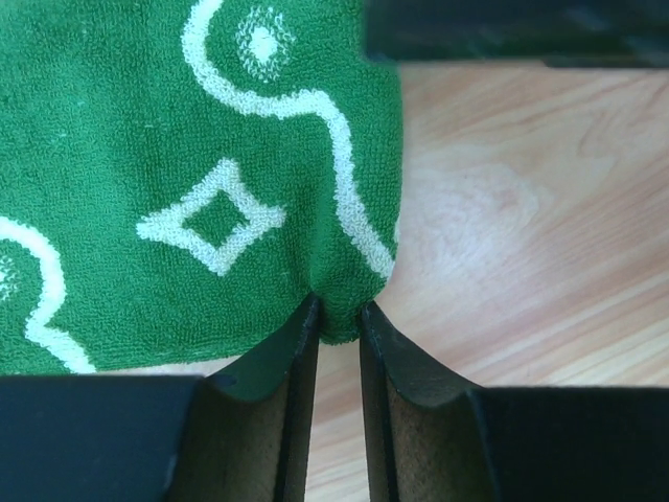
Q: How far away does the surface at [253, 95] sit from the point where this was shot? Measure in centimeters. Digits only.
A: 13.3
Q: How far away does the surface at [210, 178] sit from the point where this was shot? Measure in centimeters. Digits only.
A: 13.6
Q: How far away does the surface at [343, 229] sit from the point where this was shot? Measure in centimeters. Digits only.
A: 13.8
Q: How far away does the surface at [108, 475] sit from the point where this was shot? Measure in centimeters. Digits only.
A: 2.9
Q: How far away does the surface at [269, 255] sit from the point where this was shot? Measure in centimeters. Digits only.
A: 14.3
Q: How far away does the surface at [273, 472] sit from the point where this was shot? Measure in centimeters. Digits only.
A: 6.0
